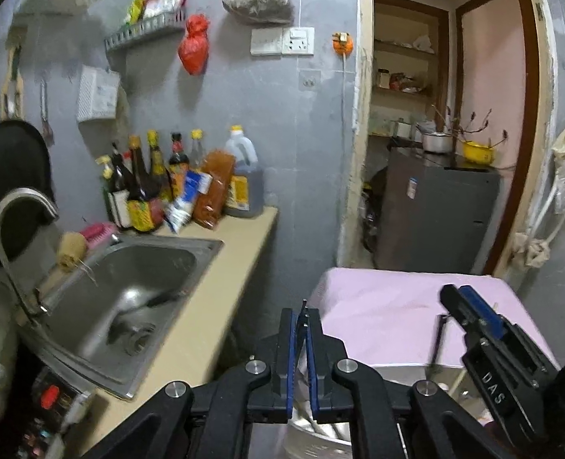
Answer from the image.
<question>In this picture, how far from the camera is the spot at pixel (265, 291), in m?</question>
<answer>0.940 m</answer>
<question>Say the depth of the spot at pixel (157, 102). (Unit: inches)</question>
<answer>27.1 in</answer>
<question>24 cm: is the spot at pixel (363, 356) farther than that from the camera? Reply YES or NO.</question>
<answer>YES</answer>
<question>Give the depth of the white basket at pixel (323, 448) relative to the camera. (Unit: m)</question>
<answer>0.148 m</answer>
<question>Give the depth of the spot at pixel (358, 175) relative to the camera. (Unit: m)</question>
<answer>0.723 m</answer>
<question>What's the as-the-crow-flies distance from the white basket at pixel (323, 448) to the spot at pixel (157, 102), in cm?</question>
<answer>90.7 cm</answer>
